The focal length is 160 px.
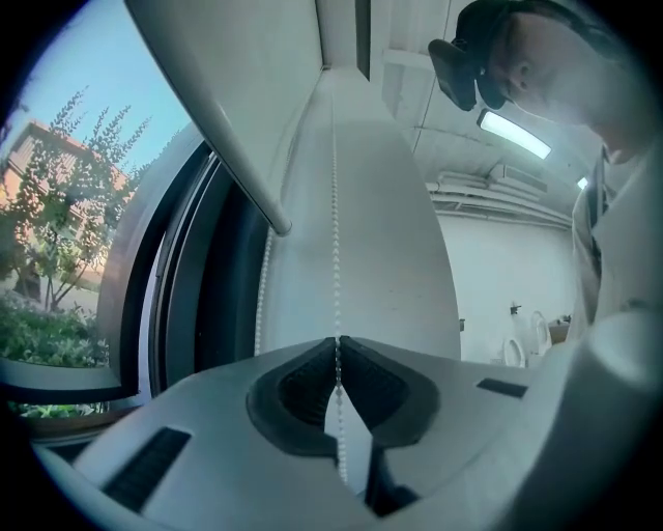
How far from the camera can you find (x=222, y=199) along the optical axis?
0.492 ft

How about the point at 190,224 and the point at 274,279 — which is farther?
the point at 274,279

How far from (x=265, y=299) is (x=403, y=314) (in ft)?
0.492

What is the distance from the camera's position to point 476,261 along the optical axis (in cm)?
161.3

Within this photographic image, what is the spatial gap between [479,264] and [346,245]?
236.0 centimetres

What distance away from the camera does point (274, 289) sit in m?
0.169

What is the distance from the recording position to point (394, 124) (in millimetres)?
251

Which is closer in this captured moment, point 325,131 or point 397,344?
point 397,344

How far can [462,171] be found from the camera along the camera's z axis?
1.467m

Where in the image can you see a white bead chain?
(336, 207)

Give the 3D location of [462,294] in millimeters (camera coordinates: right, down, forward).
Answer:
(1525, 355, 1519)

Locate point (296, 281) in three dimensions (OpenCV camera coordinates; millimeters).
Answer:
(-40, 20, 170)

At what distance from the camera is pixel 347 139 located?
0.240 m

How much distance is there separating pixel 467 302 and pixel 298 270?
84.15 inches

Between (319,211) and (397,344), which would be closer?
(397,344)

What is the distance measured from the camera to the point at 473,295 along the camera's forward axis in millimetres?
1499

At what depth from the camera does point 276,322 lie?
158 millimetres

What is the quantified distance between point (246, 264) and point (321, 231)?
9.4 cm
